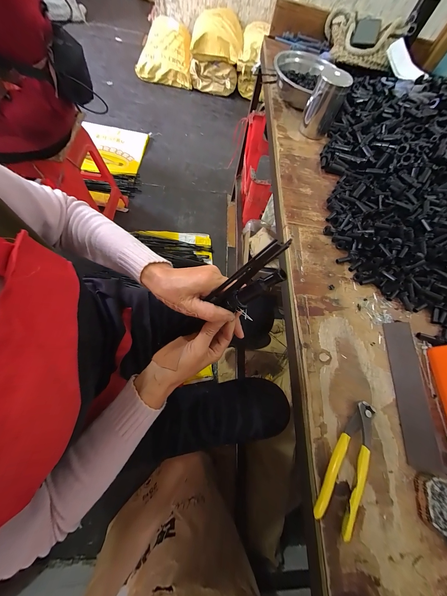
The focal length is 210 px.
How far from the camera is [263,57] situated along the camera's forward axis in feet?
2.380

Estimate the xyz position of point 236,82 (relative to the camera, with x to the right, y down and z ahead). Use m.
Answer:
(0.105, -1.719, 1.682)

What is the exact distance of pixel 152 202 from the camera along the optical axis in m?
1.321

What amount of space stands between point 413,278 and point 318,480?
0.395 m

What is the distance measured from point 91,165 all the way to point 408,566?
1911mm

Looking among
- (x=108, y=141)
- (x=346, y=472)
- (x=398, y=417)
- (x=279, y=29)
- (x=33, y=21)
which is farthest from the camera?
(x=108, y=141)

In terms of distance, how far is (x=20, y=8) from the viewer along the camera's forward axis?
50.8 centimetres

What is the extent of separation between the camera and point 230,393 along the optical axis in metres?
0.403

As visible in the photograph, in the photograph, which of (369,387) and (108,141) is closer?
(369,387)

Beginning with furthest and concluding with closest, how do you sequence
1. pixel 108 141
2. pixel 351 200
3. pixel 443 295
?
pixel 108 141 → pixel 351 200 → pixel 443 295

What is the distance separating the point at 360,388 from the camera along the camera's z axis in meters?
0.348

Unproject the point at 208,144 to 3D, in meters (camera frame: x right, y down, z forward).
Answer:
(-0.113, -1.135, 1.563)

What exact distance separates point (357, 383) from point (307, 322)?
0.412ft

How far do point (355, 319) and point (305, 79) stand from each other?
73.4cm

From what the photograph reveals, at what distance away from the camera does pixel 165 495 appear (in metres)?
0.672

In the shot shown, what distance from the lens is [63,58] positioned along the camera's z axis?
649 millimetres

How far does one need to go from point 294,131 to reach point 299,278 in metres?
0.460

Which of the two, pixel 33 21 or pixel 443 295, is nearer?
pixel 443 295

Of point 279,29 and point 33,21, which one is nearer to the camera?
point 33,21

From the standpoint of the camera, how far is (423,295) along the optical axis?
16.31 inches

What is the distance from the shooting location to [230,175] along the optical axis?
4.820 feet

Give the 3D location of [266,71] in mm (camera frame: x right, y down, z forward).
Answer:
(140, -731, 681)

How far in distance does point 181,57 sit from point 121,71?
1.651 ft
